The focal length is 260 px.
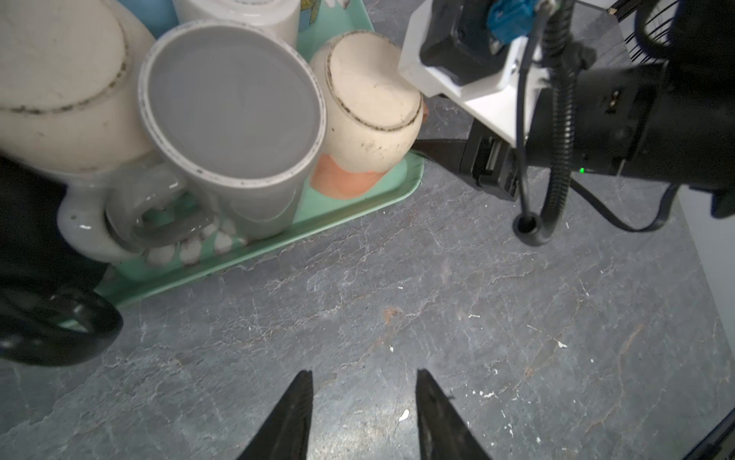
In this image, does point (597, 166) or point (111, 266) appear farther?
point (111, 266)

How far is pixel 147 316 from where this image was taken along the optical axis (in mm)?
181

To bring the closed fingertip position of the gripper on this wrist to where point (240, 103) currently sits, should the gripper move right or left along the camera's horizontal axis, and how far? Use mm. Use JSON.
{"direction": "left", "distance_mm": 54}

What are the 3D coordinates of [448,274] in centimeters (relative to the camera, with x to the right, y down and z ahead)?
(8.9, 4.0, 27.5)

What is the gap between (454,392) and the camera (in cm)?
25.2

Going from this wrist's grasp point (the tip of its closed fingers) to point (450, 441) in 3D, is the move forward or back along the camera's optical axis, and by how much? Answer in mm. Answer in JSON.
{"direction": "back", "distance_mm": 33}

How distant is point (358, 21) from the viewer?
0.282 m

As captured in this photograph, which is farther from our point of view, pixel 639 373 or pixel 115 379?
pixel 639 373

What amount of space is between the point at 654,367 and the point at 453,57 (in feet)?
1.695

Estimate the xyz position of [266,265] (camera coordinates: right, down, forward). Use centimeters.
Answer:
(-8.2, 2.5, 21.5)

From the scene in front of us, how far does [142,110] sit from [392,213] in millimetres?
203

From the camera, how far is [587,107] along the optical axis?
142 mm

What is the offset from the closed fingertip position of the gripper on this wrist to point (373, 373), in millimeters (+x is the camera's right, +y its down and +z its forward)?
(8, 65, 134)

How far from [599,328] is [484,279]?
198mm

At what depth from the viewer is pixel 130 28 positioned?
124 millimetres

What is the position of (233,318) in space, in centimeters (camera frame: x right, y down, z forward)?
(-10.2, 6.1, 19.9)

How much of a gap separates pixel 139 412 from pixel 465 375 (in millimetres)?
268

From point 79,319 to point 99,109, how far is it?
4.43 inches

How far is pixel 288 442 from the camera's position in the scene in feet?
0.215

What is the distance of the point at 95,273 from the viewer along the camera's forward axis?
166 millimetres

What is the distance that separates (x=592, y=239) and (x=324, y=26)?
1.439ft

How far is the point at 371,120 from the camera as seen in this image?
0.156 m

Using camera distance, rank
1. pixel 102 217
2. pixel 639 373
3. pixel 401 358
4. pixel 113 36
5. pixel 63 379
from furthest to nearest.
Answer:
pixel 639 373 → pixel 401 358 → pixel 63 379 → pixel 102 217 → pixel 113 36

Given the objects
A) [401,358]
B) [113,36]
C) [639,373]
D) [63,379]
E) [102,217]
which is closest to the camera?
[113,36]

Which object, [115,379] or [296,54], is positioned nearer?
[296,54]

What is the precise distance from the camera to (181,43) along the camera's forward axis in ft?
0.353

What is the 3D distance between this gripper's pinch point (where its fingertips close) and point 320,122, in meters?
0.107
